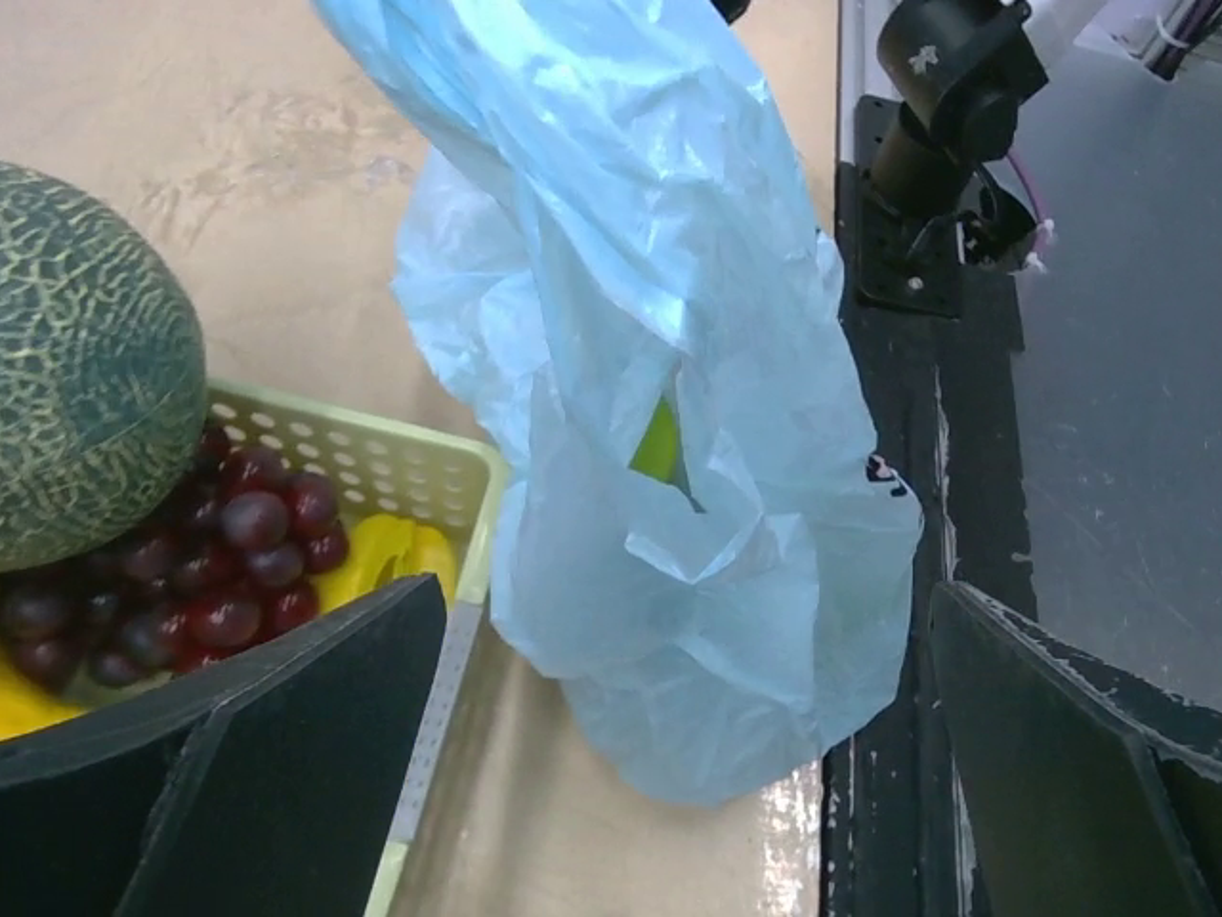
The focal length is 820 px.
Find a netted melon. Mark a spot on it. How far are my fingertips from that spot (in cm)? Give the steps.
Where the fingertips would meet: pixel (682, 600), depth ≈ 14.8 cm
Netted melon: pixel (54, 335), depth ≈ 21.1 cm
Ahead = object depth − fingertip depth = 21.1 − 14.8 = 6.3 cm
Right of the fingertips ≈ -16.7 cm
Down from the fingertips ≈ -5.8 cm
Distance = √(ahead² + right² + down²) = √(6.3² + (-16.7)² + (-5.8)²) = 18.8 cm
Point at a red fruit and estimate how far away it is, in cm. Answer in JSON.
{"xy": [251, 472], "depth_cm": 29.0}
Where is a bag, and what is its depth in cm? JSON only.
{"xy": [621, 277], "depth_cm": 19.9}
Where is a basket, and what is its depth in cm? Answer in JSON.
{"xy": [413, 472], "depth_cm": 33.6}
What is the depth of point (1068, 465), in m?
0.485
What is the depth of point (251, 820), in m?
0.087
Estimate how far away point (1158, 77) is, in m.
0.725
